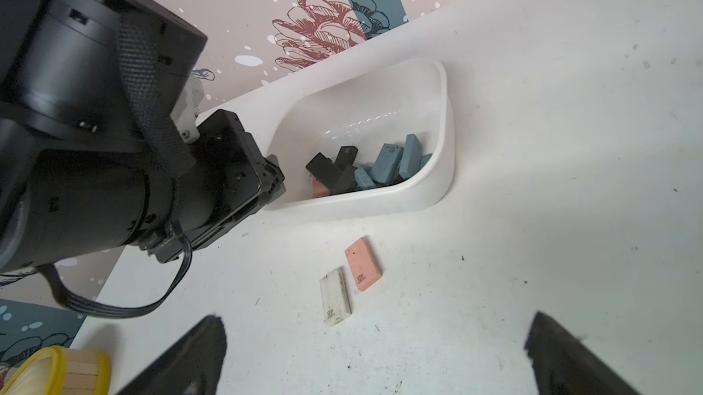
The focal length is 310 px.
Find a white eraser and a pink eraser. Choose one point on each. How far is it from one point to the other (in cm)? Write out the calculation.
White eraser: at (337, 296), depth ≈ 30.8 cm
Pink eraser: at (363, 263), depth ≈ 31.3 cm
Difference in the image plane ≈ 3.8 cm
Depth difference = 31.3 − 30.8 = 0.5 cm
Distance = √(difference in the image plane² + depth difference²) = √(3.8² + 0.5²) = 3.8 cm
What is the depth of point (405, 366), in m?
0.25
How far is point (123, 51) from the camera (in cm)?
11.9
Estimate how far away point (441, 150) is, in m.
0.27
